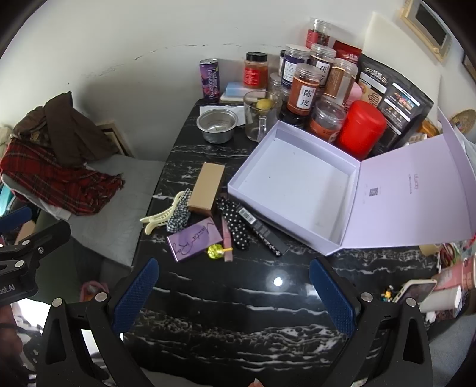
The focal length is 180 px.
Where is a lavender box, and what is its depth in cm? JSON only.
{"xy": [190, 241], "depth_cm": 30.8}
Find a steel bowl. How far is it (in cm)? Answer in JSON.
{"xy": [217, 124], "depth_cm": 45.2}
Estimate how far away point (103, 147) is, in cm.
67.3
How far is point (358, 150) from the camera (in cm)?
36.1
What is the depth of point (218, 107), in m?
0.49
